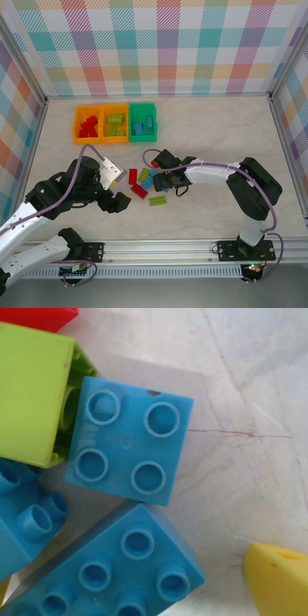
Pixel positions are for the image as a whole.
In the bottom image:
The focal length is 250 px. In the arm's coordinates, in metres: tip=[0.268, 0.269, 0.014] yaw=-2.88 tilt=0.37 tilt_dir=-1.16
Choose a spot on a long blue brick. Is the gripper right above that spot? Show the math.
Long blue brick: at (139, 554)
Going straight down, the gripper lands at: (126, 557)
Error right in the image ~ 0.004 m
Error up in the image ~ 0.010 m
Image right, in the arm's axes = (cos(yaw), sin(yaw)) = (cos(-2.88), sin(-2.88)) = (-0.966, -0.259)
Image up, in the arm's axes = (-sin(yaw), cos(yaw)) = (0.259, -0.966)
Move = error right * image right + error up * image up = 0.004 * (-0.966, -0.259) + 0.010 * (0.259, -0.966) = (-0.001, -0.011) m
New position = tip + move = (0.268, 0.269) + (-0.001, -0.011) = (0.267, 0.258) m
Distance to move = sqrt((-0.001)**2 + (-0.011)**2) = 0.011 m
Lined up (within 0.02 m)? 0.011 < 0.02, so yes
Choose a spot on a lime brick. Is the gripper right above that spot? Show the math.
Lime brick: at (24, 398)
Going straight down, the gripper lands at: (126, 557)
Error right in the image ~ -0.023 m
Error up in the image ~ 0.054 m
Image right, in the arm's axes = (cos(yaw), sin(yaw)) = (cos(-2.88), sin(-2.88)) = (-0.966, -0.259)
Image up, in the arm's axes = (-sin(yaw), cos(yaw)) = (0.259, -0.966)
Move = error right * image right + error up * image up = -0.023 * (-0.966, -0.259) + 0.054 * (0.259, -0.966) = (0.036, -0.046) m
New position = tip + move = (0.268, 0.269) + (0.036, -0.046) = (0.304, 0.223) m
Distance to move = sqrt(0.036**2 + (-0.046)**2) = 0.058 m
Lined up (within 0.02 m)? 0.058 >= 0.02, so no
